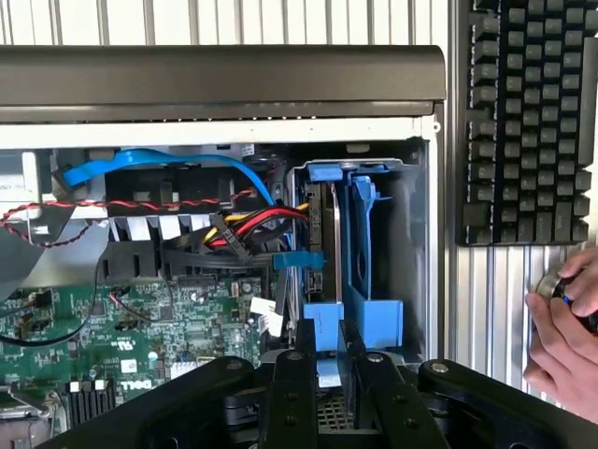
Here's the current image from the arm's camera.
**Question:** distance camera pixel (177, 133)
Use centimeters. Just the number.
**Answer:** 17.1

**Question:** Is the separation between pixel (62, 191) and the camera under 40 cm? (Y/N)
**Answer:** Y

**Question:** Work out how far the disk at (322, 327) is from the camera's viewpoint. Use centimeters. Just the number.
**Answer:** 19.9

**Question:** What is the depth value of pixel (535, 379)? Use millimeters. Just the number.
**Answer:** 369

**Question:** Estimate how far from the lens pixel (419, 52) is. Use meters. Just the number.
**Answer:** 0.180

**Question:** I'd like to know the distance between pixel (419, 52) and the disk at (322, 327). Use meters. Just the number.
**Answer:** 0.149

